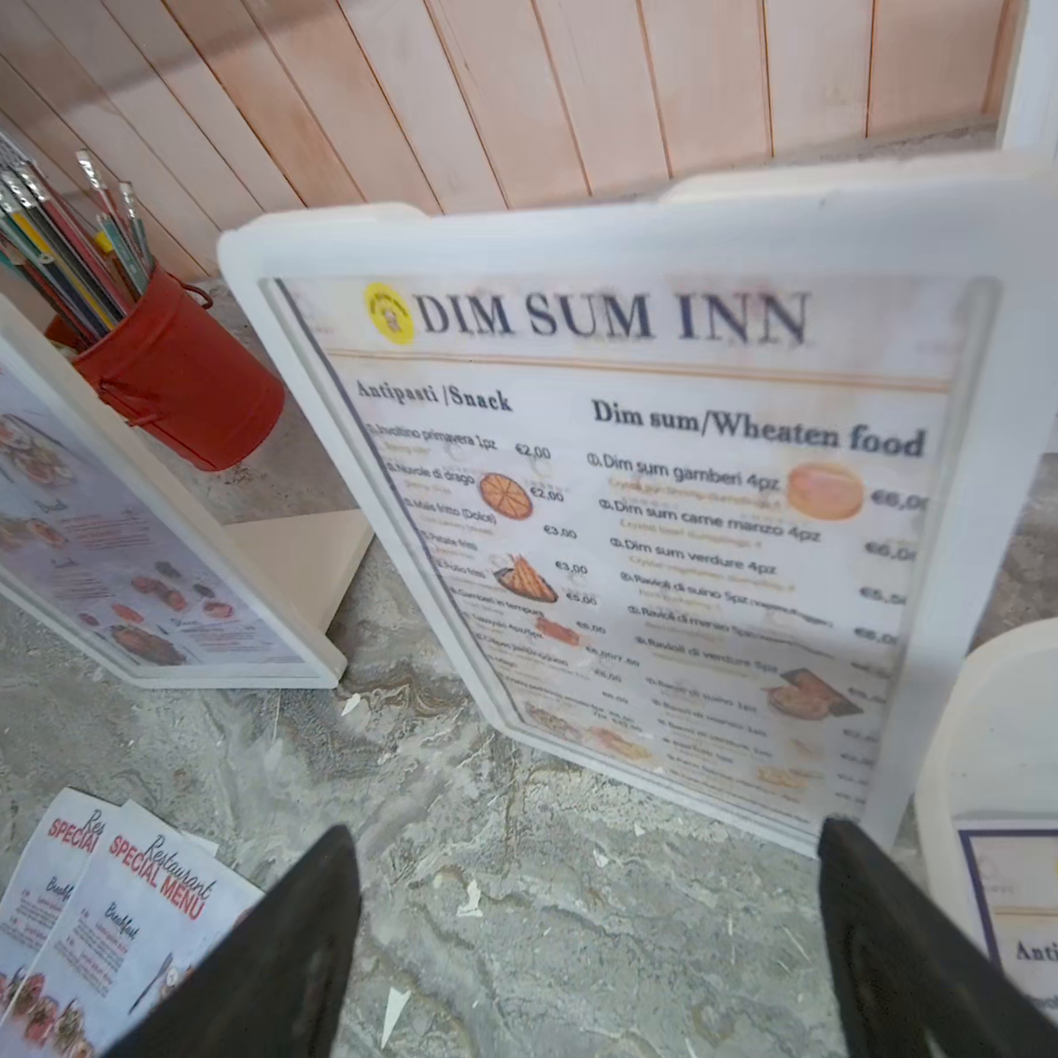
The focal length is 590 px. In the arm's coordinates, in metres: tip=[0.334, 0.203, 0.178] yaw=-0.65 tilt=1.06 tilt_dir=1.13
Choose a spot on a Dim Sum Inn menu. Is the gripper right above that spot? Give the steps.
Dim Sum Inn menu: pixel (660, 453)
Where the gripper would land: (744, 898)
Offset right in the image ≈ 0.015 m (as if seen from straight overhead; perspective puts the point's pixel left of the landing spot)
Offset up in the image ≈ 0.069 m
Image right, in the arm's axes = (cos(yaw), sin(yaw)) = (cos(-0.65), sin(-0.65)) = (0.796, -0.605)
Image up, in the arm's axes = (-sin(yaw), cos(yaw)) = (0.605, 0.796)
Move = offset right × image right + offset up × image up = 0.015 × (0.796, -0.605) + 0.069 × (0.605, 0.796) = (0.054, 0.046) m
Goal = tip + move = (0.334, 0.203) + (0.054, 0.046) = (0.388, 0.249) m
Length of the move = √(0.054² + 0.046²) = 0.071 m
Lined up (within 0.02 m)? 0.071 ≥ 0.02, so no
